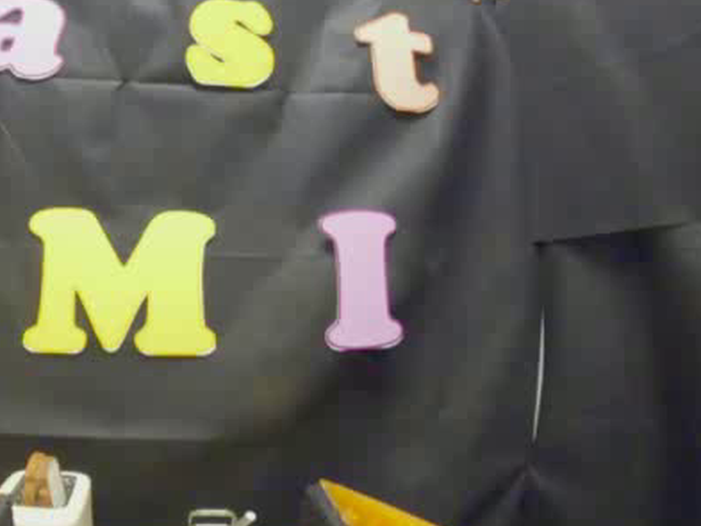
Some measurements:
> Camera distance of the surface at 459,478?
115.3 centimeters
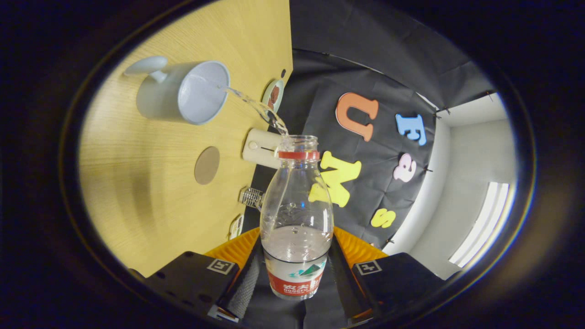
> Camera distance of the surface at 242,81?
32.0 centimeters
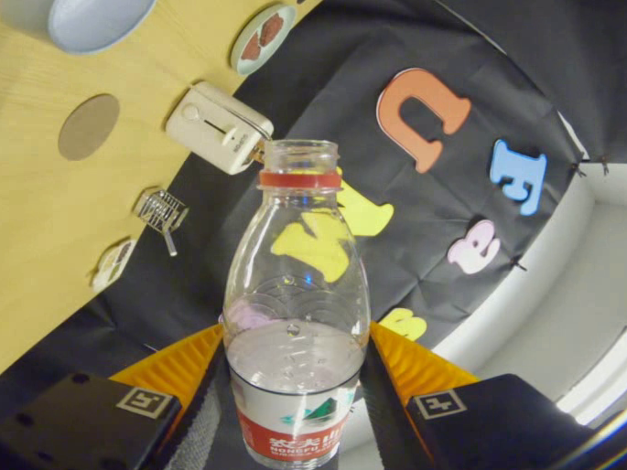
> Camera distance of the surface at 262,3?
38.3 centimeters
